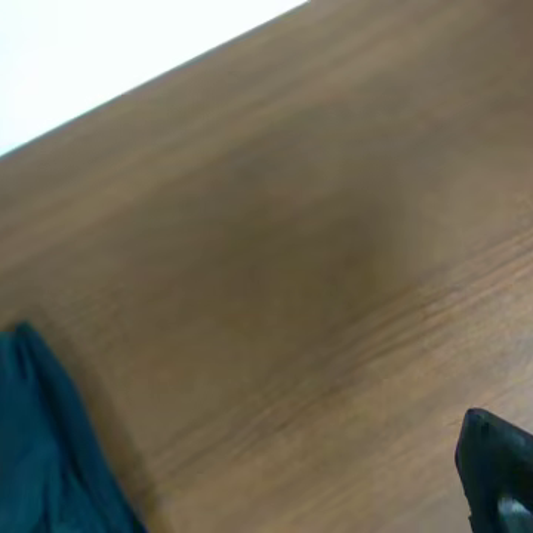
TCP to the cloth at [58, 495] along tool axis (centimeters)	17.8
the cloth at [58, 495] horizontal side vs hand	left
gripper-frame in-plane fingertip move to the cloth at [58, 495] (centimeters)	left: 12.9, then down: 24.2
